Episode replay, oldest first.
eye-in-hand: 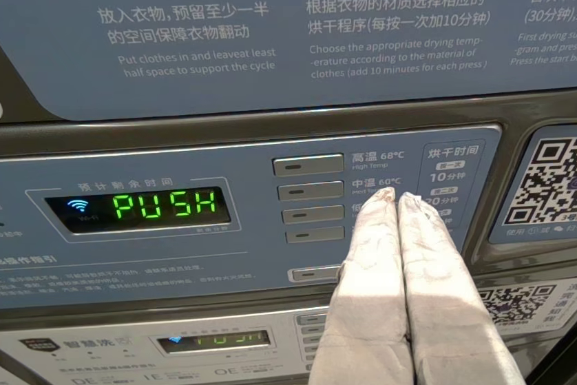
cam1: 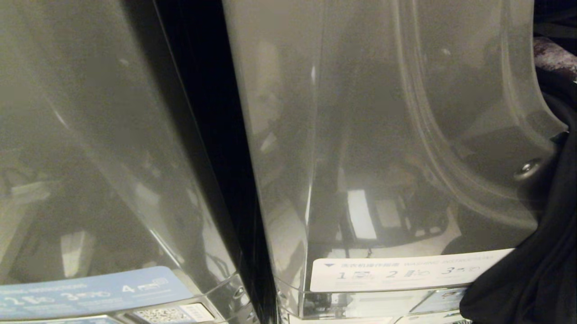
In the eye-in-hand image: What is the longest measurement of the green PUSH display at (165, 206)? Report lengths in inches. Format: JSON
{"estimate_in": 2.8}

